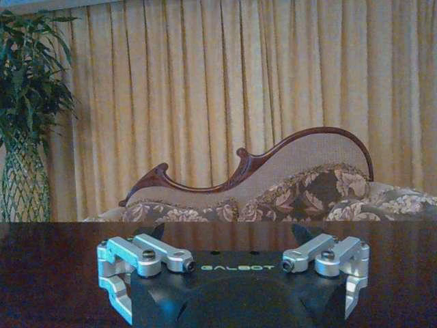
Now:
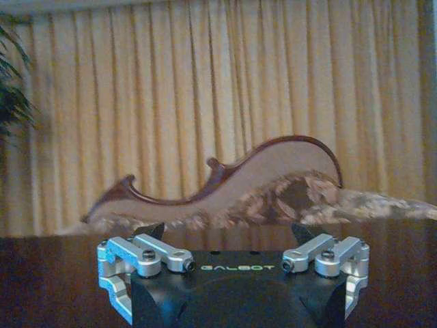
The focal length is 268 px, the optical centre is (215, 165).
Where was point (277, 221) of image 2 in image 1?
[305, 212]
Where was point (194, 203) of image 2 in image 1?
[223, 191]
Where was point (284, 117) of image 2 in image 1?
[314, 107]
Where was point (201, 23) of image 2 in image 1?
[233, 12]
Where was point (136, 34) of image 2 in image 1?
[168, 25]
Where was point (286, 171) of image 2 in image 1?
[315, 163]
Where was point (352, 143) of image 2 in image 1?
[386, 134]
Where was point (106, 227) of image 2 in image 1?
[142, 212]
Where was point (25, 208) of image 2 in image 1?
[68, 190]
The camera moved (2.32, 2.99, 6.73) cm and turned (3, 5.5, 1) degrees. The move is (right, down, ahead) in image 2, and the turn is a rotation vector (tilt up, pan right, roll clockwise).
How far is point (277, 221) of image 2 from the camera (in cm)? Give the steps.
Match in image 1: (305, 212)
Lens distortion: small
Without the rotation = (305, 212) rotated by (-3, -5.5, -1) degrees = (279, 224)
Shift in y = 224 - 221 = 3 px, too small to triangulate
Depth by eye ≈ 136.2 cm
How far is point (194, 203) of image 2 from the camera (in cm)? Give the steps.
Match in image 1: (223, 191)
Lens distortion: small
Without the rotation = (223, 191) rotated by (-3, -5.5, -1) degrees = (198, 205)
Shift in x = 198 - 194 = 4 px, too small to triangulate
Depth by eye ≈ 172.2 cm
